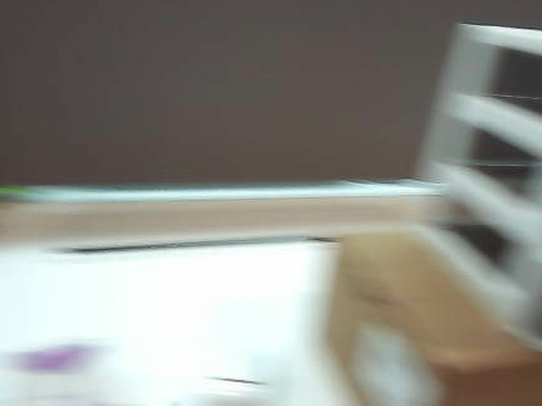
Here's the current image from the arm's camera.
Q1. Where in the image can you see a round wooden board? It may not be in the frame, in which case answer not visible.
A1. not visible

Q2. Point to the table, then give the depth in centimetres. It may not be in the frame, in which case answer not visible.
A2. (142, 306), 49.1 cm

